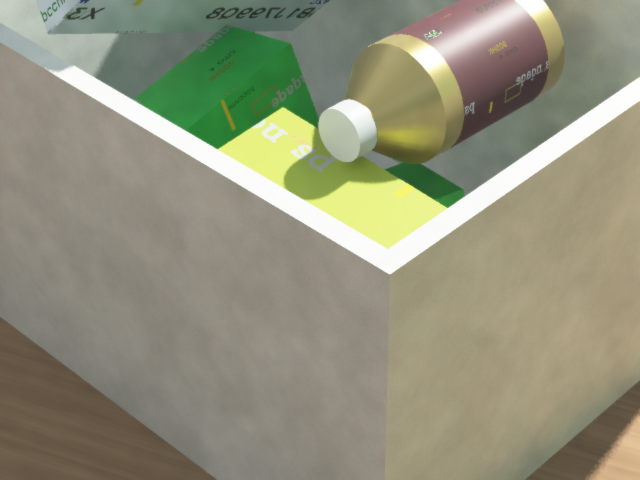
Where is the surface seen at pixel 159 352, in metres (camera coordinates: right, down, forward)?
(-0.087, 0.061, 0.857)

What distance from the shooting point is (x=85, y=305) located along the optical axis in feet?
2.935

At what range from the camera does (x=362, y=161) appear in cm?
83.3

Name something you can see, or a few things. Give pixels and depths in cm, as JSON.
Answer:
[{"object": "bottle", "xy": [445, 80], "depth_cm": 82.8}]

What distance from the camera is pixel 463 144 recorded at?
3.435 ft

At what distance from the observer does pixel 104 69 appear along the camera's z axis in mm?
1056

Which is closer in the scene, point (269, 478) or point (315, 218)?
point (315, 218)

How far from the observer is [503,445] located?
32.91 inches

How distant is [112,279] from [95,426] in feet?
0.340

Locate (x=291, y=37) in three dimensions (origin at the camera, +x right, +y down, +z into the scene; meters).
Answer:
(-0.020, -0.144, 1.125)

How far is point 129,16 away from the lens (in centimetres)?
92.7

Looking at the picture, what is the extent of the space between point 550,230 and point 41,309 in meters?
0.329

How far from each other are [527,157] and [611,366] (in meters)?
0.204

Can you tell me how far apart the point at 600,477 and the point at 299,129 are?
0.835 ft

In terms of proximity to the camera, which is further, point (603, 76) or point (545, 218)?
point (603, 76)

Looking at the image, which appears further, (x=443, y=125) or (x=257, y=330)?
(x=443, y=125)

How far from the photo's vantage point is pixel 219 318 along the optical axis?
2.605 feet

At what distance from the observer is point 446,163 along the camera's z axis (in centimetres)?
106.8
